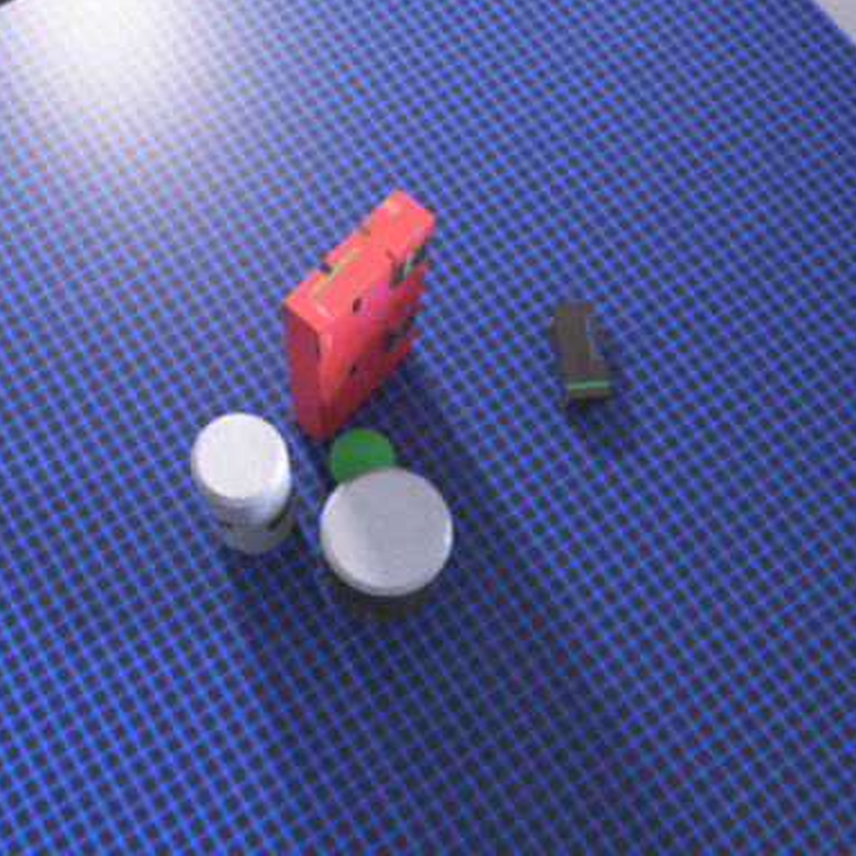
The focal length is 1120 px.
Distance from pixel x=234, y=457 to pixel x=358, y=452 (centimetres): 11.9 centimetres
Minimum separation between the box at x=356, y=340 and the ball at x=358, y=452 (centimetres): 1.1 centimetres
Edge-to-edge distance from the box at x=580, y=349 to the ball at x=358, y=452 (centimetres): 12.3 centimetres
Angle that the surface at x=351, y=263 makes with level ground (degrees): 0°
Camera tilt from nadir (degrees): 19°
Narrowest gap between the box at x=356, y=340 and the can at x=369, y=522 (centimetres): 5.5 centimetres
